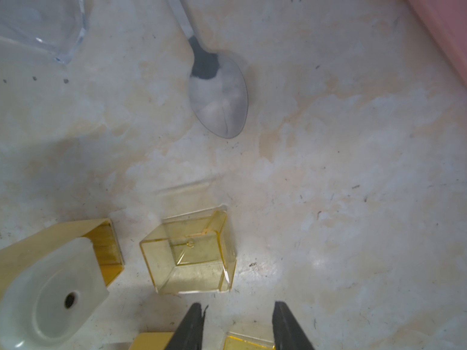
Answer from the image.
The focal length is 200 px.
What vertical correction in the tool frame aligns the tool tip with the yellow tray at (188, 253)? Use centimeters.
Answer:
down by 3.7 cm
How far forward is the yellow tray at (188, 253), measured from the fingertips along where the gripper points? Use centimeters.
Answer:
6.9 cm
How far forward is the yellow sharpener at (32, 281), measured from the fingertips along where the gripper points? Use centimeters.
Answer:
0.6 cm
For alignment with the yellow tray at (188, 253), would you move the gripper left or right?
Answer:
left
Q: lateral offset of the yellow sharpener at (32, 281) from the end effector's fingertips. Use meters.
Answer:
left by 0.103 m
